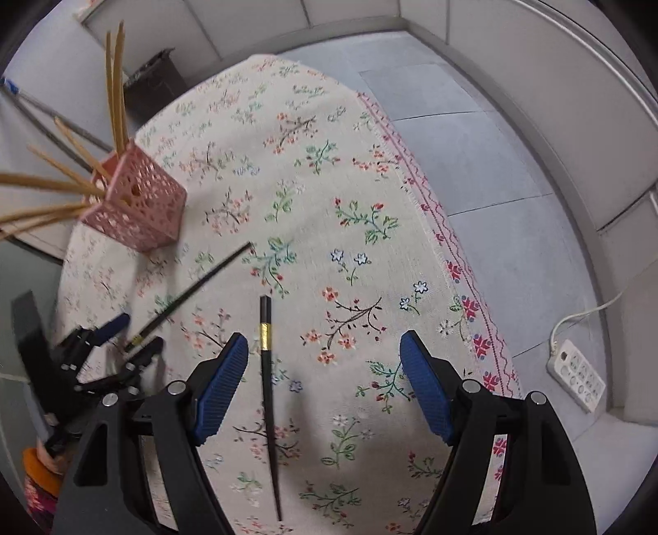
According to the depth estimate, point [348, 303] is 17.7 centimetres from the camera.
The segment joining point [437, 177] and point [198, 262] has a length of 48.8 centimetres.
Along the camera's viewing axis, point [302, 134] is 23.5 centimetres out.
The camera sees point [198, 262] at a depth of 21.8 centimetres.
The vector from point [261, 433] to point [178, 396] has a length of 12.8 centimetres.
